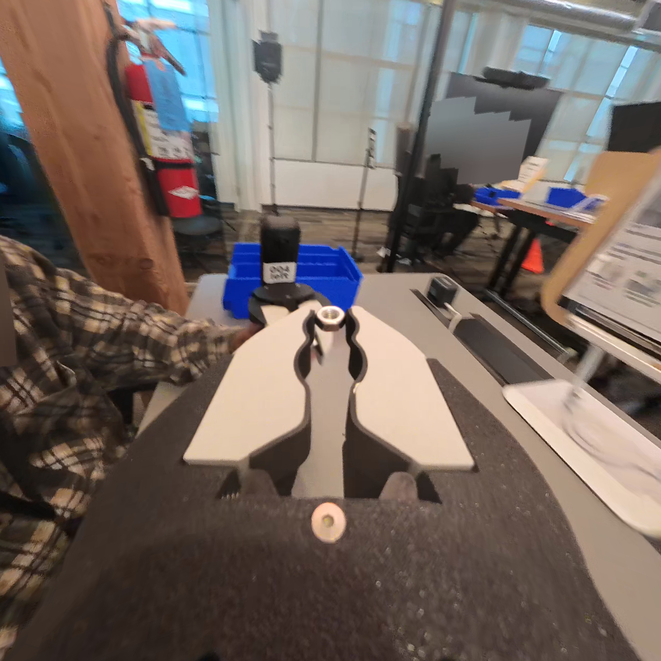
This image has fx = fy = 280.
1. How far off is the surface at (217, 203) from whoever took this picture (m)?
2.450 m
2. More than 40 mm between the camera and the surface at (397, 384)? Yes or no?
Yes
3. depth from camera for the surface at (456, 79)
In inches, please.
131.0 in
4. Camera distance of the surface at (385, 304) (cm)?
72.0 cm
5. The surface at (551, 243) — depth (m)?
2.381 m
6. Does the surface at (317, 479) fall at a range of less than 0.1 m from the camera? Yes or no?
No
